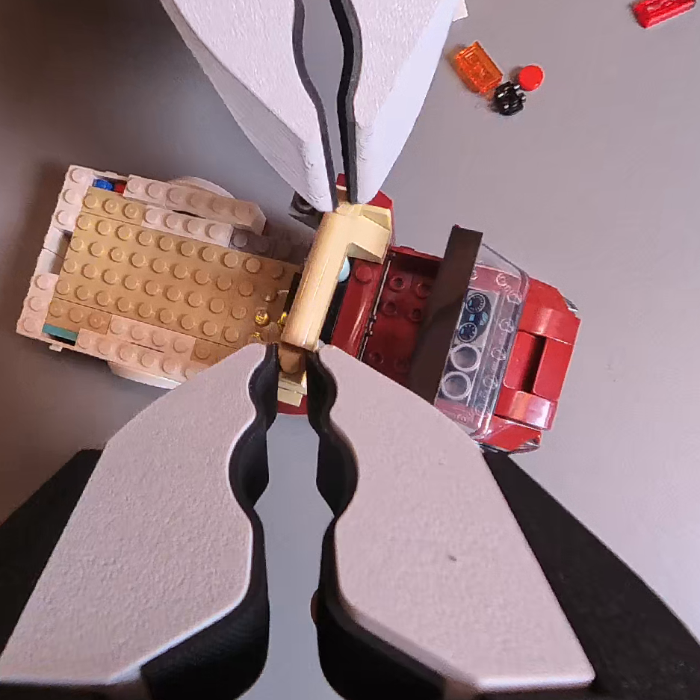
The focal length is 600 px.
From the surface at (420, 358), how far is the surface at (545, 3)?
0.152 m

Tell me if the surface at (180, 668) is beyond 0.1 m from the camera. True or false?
false

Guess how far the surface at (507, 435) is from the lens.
0.173 m

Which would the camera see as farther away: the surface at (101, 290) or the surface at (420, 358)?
the surface at (101, 290)

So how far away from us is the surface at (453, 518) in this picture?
0.083 m

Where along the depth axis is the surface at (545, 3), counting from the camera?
0.229 m

